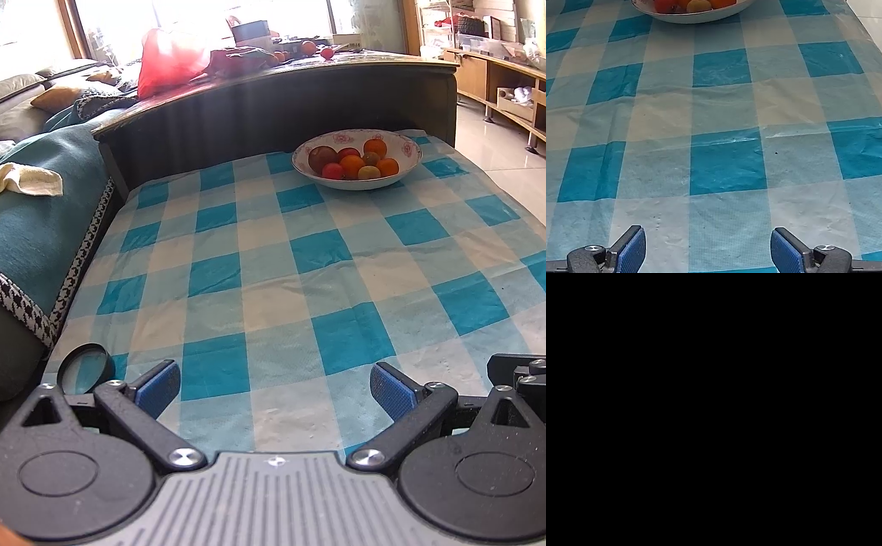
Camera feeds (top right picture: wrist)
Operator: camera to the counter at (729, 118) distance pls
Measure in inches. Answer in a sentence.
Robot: The z-distance from the camera to the counter at (729, 118) is 10.5in.
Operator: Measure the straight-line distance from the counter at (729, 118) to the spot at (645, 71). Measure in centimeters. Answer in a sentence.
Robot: A string stretched from the counter at (729, 118) to the spot at (645, 71) would measure 11.7cm.
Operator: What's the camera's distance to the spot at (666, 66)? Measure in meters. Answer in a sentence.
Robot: The camera is separated from the spot at (666, 66) by 0.327m.
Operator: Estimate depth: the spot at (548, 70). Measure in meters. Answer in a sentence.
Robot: The estimated depth of the spot at (548, 70) from the camera is 0.356m.
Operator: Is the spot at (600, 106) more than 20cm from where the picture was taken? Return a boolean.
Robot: true
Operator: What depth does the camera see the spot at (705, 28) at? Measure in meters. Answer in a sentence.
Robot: Measured from the camera, the spot at (705, 28) is 0.362m away.
